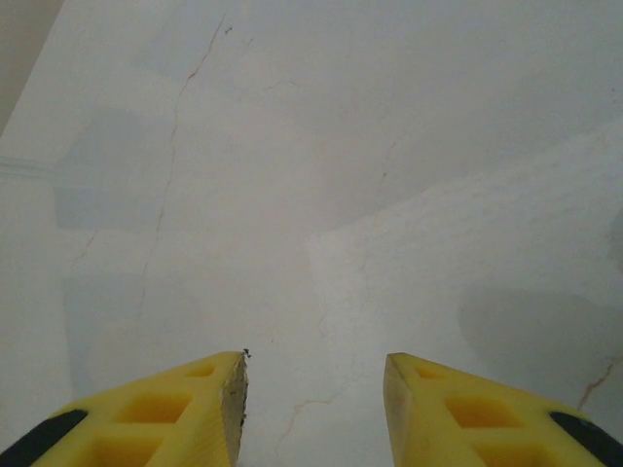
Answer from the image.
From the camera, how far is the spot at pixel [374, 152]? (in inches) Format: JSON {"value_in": 6.1}
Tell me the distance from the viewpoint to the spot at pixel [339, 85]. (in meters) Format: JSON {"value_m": 0.169}
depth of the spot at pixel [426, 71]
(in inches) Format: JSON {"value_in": 5.6}
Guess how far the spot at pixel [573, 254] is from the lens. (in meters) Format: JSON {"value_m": 0.111}
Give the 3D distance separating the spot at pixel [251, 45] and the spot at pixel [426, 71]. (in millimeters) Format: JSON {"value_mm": 109}
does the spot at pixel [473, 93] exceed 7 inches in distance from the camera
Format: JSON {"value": false}
